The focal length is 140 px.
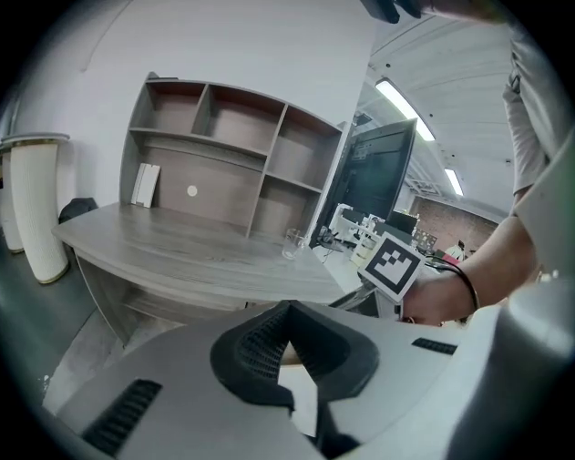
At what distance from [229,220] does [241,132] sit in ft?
1.400

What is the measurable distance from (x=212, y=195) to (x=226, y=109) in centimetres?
40.7

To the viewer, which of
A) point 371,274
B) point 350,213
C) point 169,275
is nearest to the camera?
point 371,274

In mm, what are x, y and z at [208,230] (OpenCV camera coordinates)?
(-321, 3, 511)

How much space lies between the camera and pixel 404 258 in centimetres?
13.4

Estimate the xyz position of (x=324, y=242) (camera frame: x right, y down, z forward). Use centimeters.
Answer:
(35.9, 12.3, 128.9)

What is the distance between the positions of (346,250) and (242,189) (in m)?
3.533

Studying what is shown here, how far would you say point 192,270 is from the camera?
0.948ft

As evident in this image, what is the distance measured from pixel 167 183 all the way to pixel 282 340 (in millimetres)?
793

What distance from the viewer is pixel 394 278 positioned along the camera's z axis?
134mm

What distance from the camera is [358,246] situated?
9.149 feet

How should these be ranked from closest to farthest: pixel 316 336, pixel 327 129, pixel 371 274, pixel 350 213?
pixel 316 336 → pixel 371 274 → pixel 327 129 → pixel 350 213

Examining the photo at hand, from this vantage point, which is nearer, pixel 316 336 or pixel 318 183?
pixel 316 336

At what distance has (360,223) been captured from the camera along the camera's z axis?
2869 millimetres

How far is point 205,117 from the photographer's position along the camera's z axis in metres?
0.427

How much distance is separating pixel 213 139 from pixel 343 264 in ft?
9.471

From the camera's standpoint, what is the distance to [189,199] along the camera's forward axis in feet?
1.912

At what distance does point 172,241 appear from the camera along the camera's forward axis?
35.8cm

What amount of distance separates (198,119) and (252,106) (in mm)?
241

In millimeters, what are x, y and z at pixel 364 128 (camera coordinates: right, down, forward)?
(1608, -2110, 2258)

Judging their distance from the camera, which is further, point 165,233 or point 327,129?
point 327,129

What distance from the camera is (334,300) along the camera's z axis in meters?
0.360

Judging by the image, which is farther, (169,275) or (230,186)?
(230,186)
